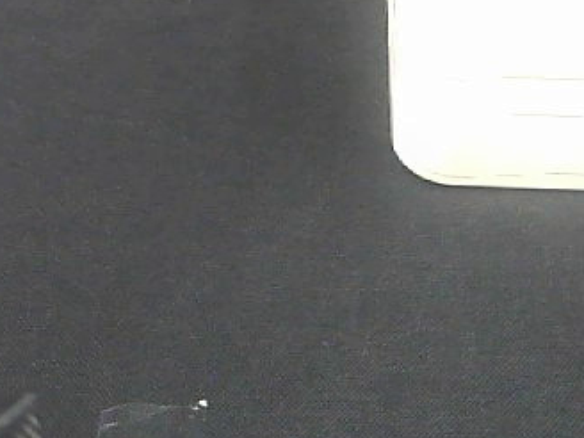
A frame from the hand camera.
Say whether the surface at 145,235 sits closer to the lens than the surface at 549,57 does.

Nope

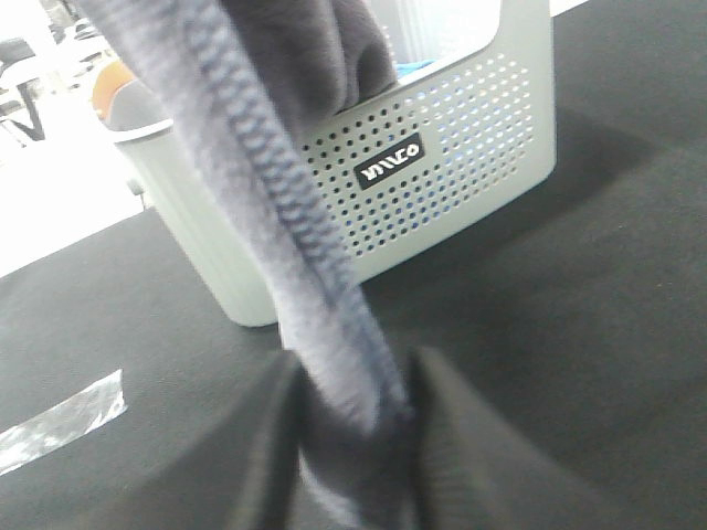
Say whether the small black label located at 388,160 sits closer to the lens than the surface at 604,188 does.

Yep

